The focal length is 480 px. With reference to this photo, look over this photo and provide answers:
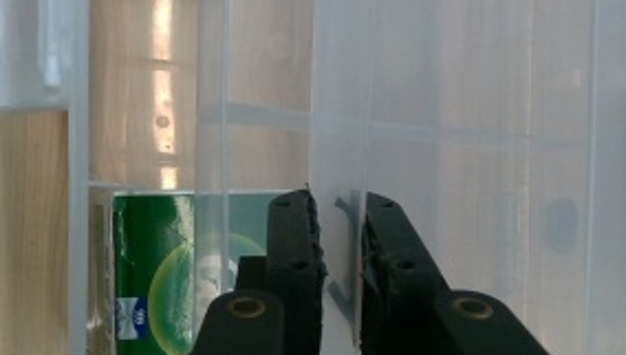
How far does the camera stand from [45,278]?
0.730ft

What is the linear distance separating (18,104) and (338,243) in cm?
12.3

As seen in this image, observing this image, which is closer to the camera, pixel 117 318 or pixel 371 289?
pixel 371 289

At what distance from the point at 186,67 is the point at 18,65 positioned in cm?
10.9

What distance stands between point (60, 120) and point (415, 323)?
213 millimetres

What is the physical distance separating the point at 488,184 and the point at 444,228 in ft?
0.100

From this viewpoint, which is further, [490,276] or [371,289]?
[490,276]

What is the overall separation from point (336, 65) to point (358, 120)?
14 mm

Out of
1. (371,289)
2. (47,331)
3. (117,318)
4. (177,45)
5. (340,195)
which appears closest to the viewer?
(371,289)

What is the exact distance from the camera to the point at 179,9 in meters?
0.263

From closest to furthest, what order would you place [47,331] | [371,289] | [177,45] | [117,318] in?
[371,289] → [117,318] → [47,331] → [177,45]

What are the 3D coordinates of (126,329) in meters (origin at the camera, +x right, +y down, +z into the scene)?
(-0.067, 0.055, 0.167)

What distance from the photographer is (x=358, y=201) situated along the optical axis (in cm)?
11.0

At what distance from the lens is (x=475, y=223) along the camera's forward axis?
0.203 m

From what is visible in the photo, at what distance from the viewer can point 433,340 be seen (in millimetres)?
74

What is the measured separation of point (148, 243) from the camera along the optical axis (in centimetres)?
17.3

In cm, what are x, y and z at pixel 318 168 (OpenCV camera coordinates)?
(0.1, -0.2, 11.6)

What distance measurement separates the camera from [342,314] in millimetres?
103

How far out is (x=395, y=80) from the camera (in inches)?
7.21

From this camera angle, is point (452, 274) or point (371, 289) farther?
point (452, 274)

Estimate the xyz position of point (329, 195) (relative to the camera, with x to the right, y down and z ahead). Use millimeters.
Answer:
(4, 4, 114)

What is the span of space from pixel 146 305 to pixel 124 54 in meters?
0.140

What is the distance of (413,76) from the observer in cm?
18.7
